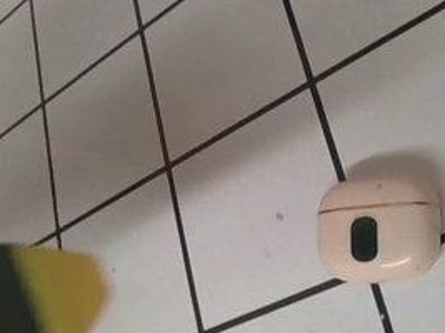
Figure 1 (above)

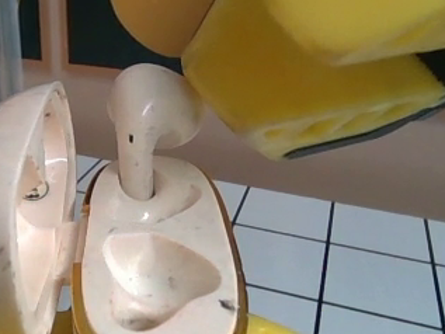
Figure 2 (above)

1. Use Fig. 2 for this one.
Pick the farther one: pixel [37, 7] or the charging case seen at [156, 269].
Pixel [37, 7].
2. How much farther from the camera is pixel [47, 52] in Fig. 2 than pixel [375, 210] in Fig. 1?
19.6 inches.
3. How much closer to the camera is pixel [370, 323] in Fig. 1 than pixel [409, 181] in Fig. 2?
17.3 inches.
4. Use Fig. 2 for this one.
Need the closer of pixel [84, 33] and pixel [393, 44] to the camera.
Pixel [393, 44].
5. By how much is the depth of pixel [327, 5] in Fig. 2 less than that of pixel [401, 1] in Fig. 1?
9.3 inches.
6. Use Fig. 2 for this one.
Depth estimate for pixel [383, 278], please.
21.9 inches.
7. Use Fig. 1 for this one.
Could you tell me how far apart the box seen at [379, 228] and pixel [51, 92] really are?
11.4 inches.
